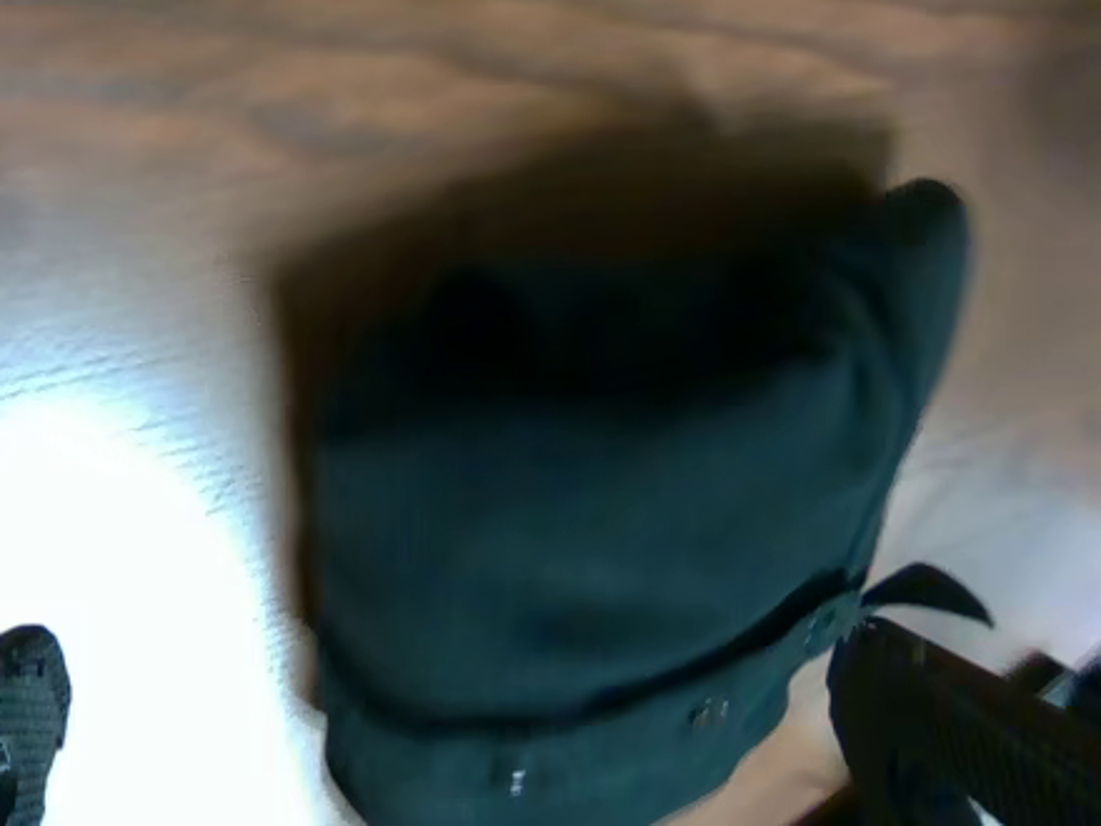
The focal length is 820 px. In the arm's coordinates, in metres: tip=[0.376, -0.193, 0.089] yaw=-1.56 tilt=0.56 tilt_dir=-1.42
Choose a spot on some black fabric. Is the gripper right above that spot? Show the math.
Black fabric: pixel (614, 434)
Going straight down, the gripper lands at: (200, 387)
Gap right in the picture ≈ 0.064 m
Gap up in the picture ≈ -0.003 m
Picture right, in the arm's axes = (cos(yaw), sin(yaw)) = (cos(-1.56), sin(-1.56)) = (0.011, -1.000)
Picture up, in the arm's axes = (-sin(yaw), cos(yaw)) = (1.000, 0.011)
Move = gap right × picture right + gap up × picture up = 0.064 × (0.011, -1.000) + (-0.003) × (1.000, 0.011) = (-0.002, -0.064) m
Goal = tip + move = (0.376, -0.193) + (-0.002, -0.064) = (0.374, -0.257) m
Length of the move = √((-0.002)² + (-0.064)²) = 0.064 m
Lined up (within 0.02 m)? 0.064 ≥ 0.02, so no
